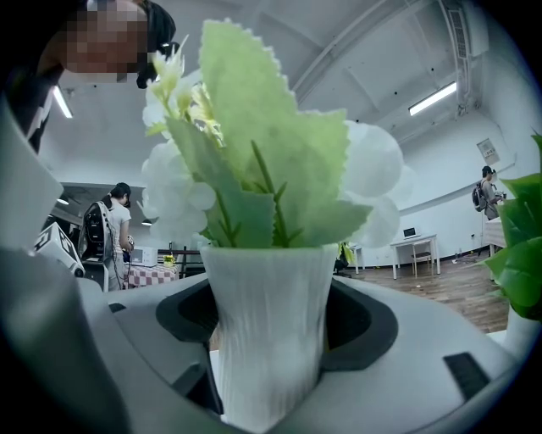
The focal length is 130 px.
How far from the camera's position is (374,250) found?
3062 mm

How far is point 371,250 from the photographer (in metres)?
3.148

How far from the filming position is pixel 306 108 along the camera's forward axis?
216.8 cm

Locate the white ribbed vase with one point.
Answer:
[267, 314]
